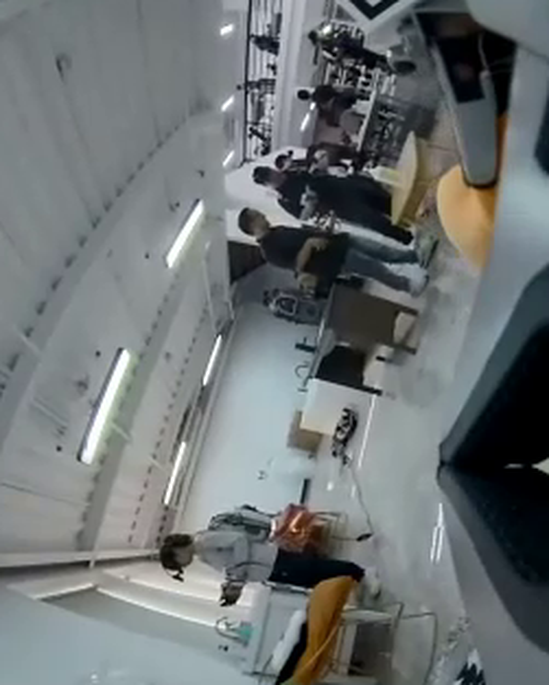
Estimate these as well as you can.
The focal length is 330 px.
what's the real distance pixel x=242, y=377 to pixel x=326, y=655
That's roughly 4.46m.
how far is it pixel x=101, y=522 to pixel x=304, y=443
About 3.00m.
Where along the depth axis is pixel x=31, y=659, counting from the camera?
It's about 0.76m away.
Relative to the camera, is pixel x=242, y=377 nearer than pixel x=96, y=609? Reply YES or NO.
NO
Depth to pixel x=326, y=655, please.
Roughly 0.89m.
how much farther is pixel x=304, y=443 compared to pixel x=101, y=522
1.60m, approximately.
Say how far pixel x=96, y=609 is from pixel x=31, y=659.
Around 1.59m, point to point.
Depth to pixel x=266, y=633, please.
Around 1.30m.
